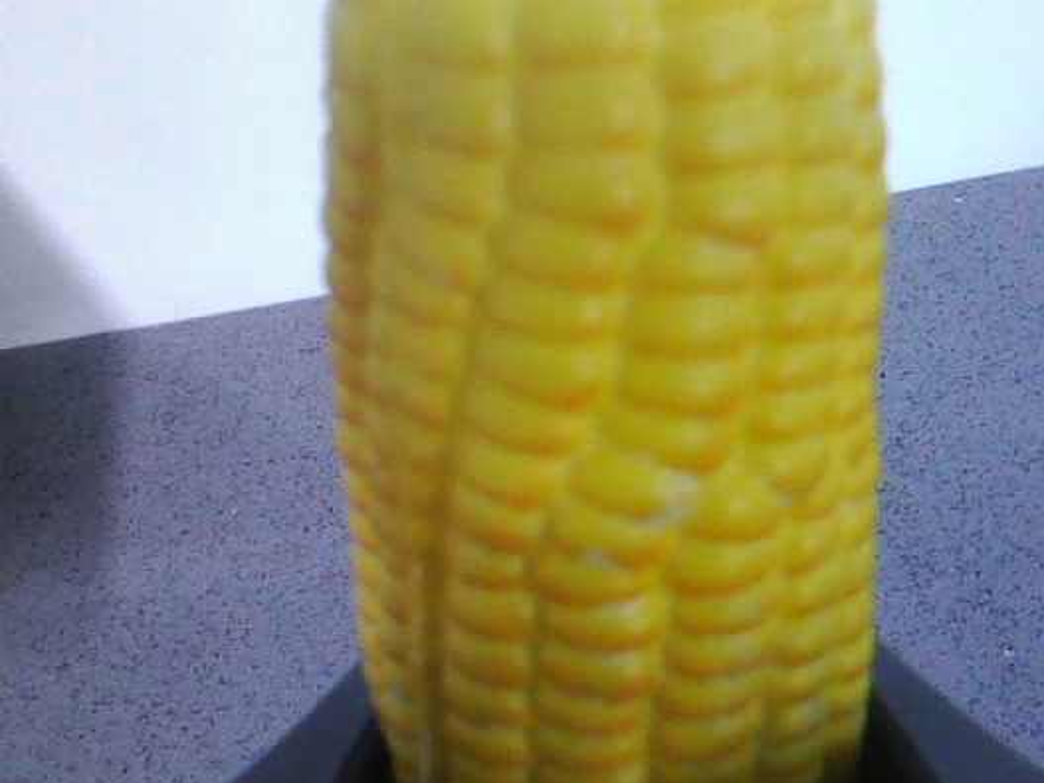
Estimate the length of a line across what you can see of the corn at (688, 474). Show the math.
Actual size ~ 4.6 cm
Edge pixels: (347, 474), (878, 474)
Size in pixels = 878 - 347 = 531 px
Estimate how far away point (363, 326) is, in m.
0.08
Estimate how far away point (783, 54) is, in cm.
6.7
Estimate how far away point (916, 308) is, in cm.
48.5
